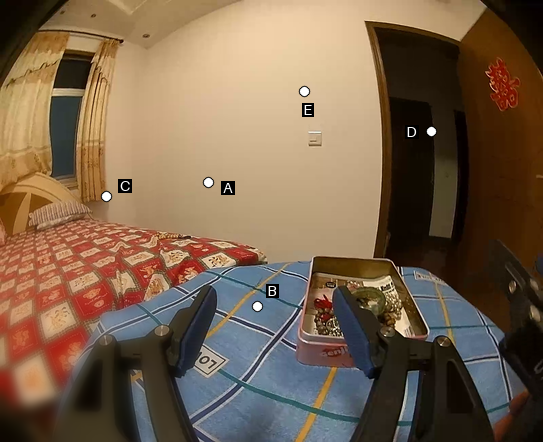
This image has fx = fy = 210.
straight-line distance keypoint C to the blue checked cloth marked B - 2.18 m
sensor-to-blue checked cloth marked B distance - 0.29 m
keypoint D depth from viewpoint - 2.01 m
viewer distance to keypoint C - 1.59 m
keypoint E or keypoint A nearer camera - Keypoint E
